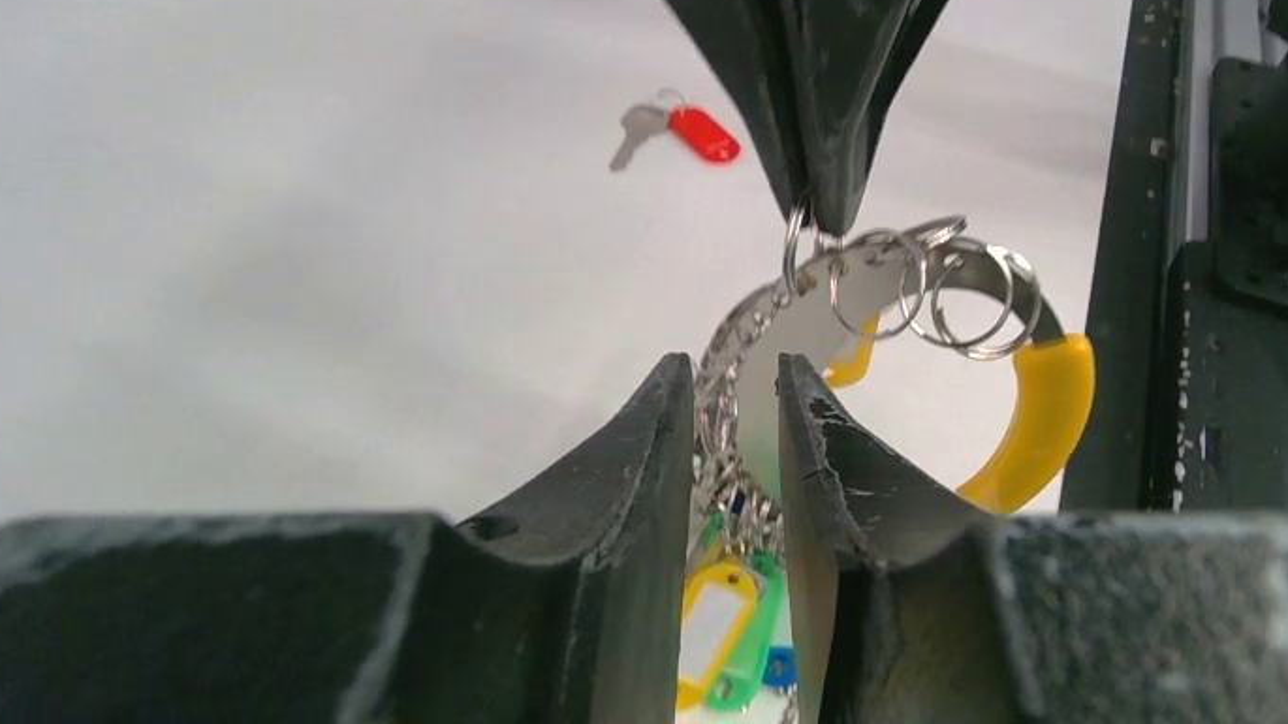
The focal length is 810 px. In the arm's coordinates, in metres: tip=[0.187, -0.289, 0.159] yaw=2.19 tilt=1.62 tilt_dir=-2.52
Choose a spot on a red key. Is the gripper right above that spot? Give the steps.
Red key: at (691, 123)
Where the gripper would land: (721, 646)
Offset right in the picture: about -0.019 m
Offset up in the picture: about 0.263 m
Picture right, in the arm's axes = (cos(yaw), sin(yaw)) = (cos(2.19), sin(2.19)) = (-0.580, 0.814)
Picture up, in the arm's axes = (-sin(yaw), cos(yaw)) = (-0.814, -0.580)
Move = offset right * picture right + offset up * picture up = -0.019 * (-0.580, 0.814) + 0.263 * (-0.814, -0.580) = (-0.203, -0.168) m
Target = tip + move = (0.187, -0.289) + (-0.203, -0.168) = (-0.016, -0.457) m
Distance to move = sqrt((-0.203)^2 + (-0.168)^2) = 0.264 m
Lined up (within 0.02 m)? 0.264 >= 0.02, so no
